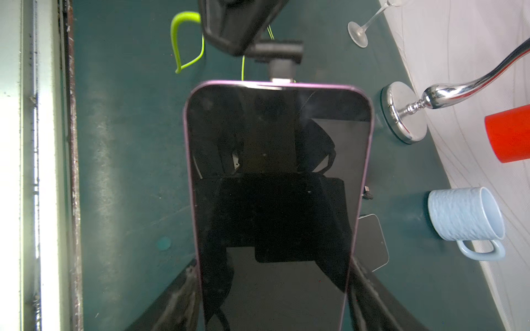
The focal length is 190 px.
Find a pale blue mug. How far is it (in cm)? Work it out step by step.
Pixel: (464, 211)
Opposite edges: (464, 188), (468, 257)
Size in the image = √((468 - 464)² + (257 - 188)²) = 69 px
Actual size ≈ 13.3 cm
Depth = focal length · actual size / size in the image = 190 · 13.3 / 69 = 36.6 cm
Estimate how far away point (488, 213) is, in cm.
38.4
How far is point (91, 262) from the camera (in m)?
0.149
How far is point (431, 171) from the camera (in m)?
0.482
